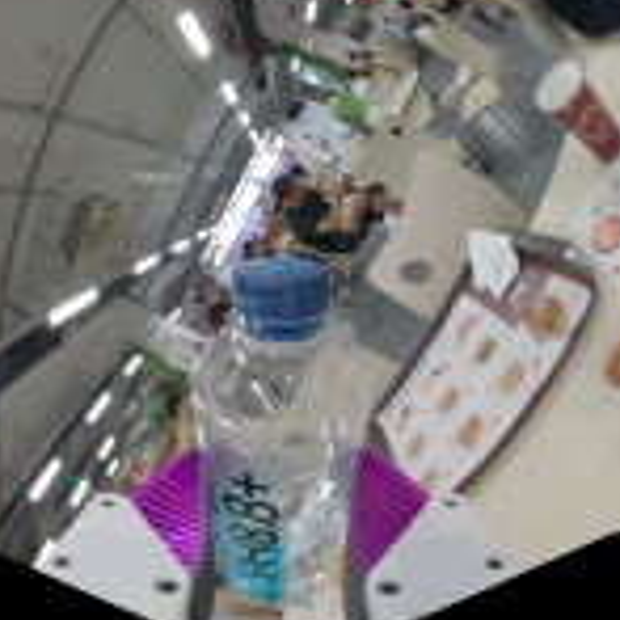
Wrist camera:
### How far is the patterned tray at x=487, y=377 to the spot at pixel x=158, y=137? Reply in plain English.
A string stretched from the patterned tray at x=487, y=377 to the spot at pixel x=158, y=137 would measure 5.68 m.

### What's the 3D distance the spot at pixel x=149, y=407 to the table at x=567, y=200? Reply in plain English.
Going straight from the spot at pixel x=149, y=407 to the table at x=567, y=200 covers 7.79 m.

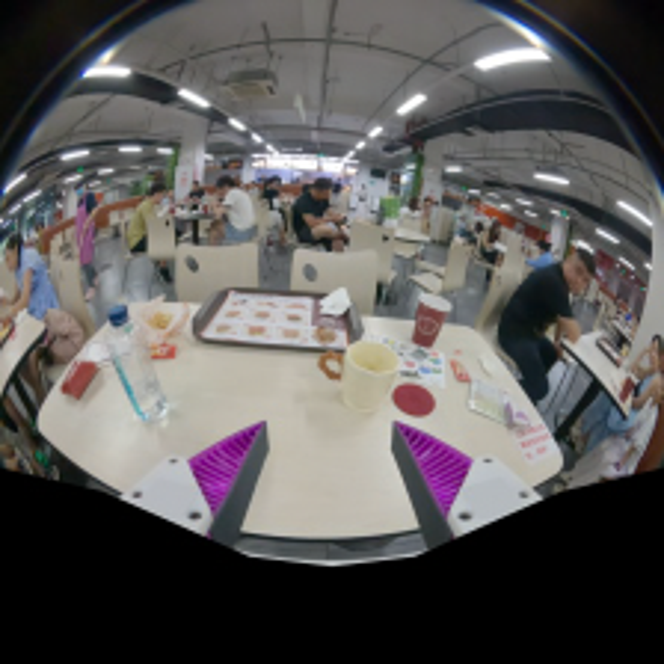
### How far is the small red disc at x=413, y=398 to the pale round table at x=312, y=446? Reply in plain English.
A string stretched from the small red disc at x=413, y=398 to the pale round table at x=312, y=446 would measure 0.23 m.

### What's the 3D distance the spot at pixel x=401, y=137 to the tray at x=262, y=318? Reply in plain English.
Going straight from the spot at pixel x=401, y=137 to the tray at x=262, y=318 covers 7.07 m.

